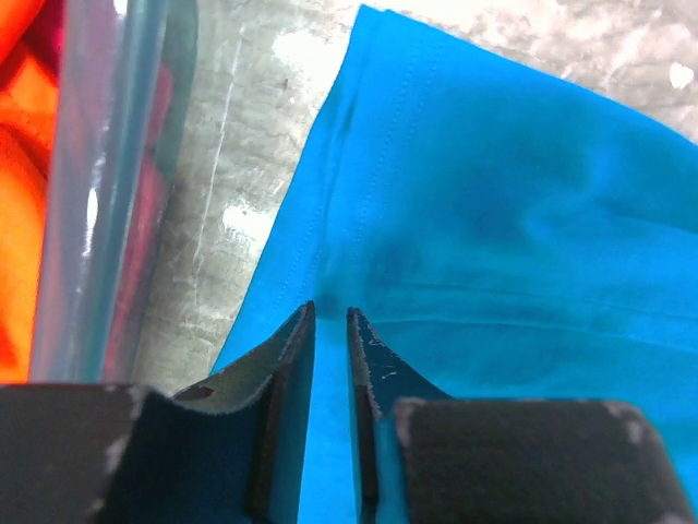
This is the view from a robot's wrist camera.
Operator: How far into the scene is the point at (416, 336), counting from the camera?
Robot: The depth is 16.8cm.
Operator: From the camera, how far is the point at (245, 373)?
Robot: Approximately 8.6cm.
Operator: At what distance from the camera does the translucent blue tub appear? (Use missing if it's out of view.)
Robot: It's about 8.2cm away.
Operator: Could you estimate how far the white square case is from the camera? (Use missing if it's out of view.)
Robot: missing
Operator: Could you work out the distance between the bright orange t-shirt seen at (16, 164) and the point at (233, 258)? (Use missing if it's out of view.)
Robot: It comes to 7.6cm.
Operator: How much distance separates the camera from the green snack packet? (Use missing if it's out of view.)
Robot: missing
